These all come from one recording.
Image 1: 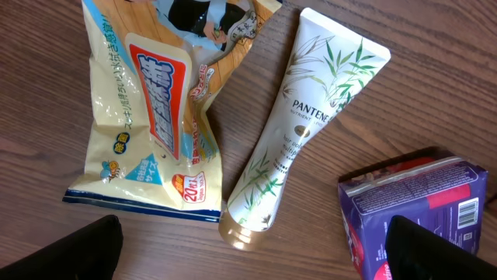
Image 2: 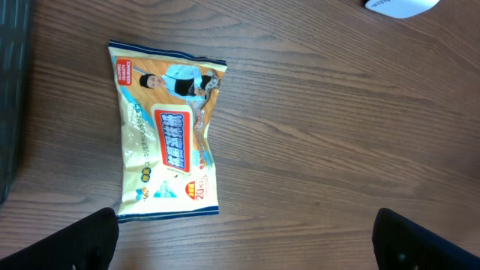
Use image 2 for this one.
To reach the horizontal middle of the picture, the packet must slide right.
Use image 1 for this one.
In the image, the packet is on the left.
